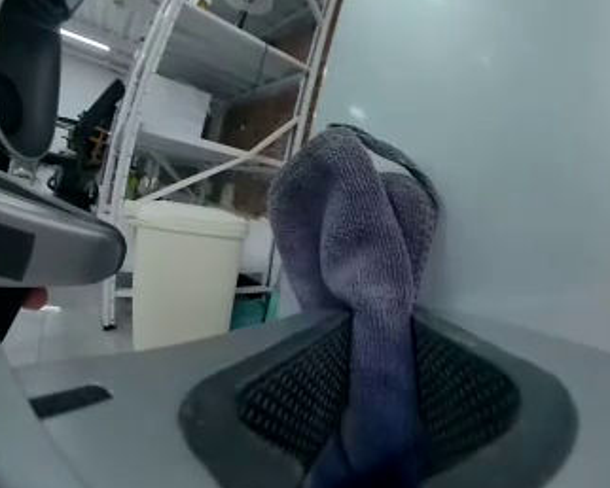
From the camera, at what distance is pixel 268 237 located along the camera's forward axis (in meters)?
1.27

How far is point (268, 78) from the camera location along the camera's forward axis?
121.1 cm

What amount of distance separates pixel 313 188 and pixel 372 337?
0.06 metres

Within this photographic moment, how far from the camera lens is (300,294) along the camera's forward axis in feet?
0.42

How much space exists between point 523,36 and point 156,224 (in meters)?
0.73

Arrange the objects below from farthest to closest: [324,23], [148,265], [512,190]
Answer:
[324,23] → [148,265] → [512,190]

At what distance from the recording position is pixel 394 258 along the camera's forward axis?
0.10 m

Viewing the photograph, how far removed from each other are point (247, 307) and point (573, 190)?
3.542 ft

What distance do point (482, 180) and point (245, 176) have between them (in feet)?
5.18

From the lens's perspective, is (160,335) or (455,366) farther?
(160,335)

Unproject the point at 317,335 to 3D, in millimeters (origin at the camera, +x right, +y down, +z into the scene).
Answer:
(3, 29, 94)

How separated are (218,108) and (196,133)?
73.9 cm

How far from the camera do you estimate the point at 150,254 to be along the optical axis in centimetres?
69.1

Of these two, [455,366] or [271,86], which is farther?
[271,86]

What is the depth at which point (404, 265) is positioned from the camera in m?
0.10

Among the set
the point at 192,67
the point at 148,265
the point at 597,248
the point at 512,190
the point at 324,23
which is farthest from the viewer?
the point at 192,67

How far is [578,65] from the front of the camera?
0.06m

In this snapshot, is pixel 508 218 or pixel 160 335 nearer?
pixel 508 218

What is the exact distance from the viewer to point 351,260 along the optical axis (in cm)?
10.3

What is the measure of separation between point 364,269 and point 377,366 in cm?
3.4

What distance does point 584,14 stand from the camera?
0.165 feet

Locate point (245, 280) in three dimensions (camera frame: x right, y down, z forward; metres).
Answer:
(-0.226, 0.141, 1.146)

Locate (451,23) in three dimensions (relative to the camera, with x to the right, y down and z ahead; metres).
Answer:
(0.064, -0.101, 0.095)
